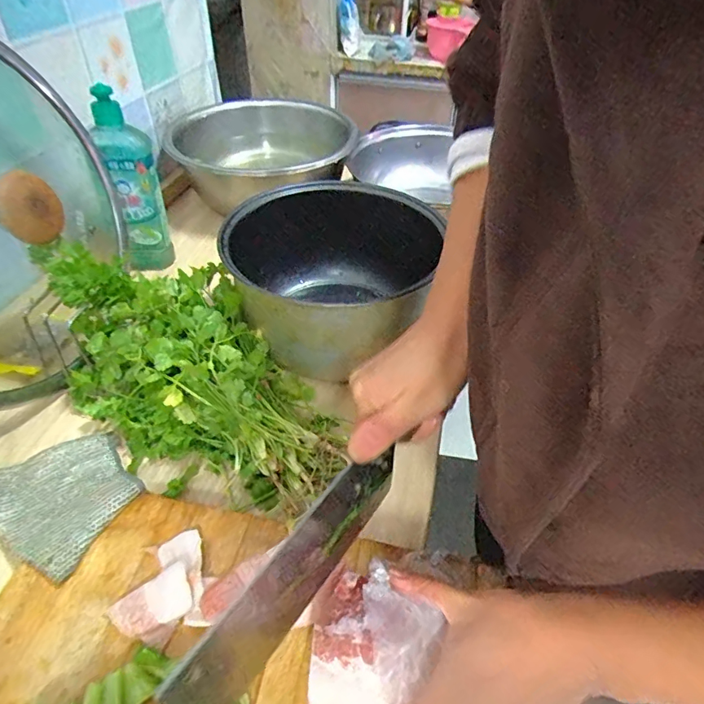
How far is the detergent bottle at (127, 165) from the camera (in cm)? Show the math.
Endpoints: (103, 83), (161, 269)
Actual size: about 23.7 cm
Size in pixels = sqrt((161 - 103)^2 + (269 - 83)^2) = 195 px
Focal length: about 480 px
Distance from the camera = focal length * actual size / size in pixels = 480 * 23.7 / 195 = 58.3 cm
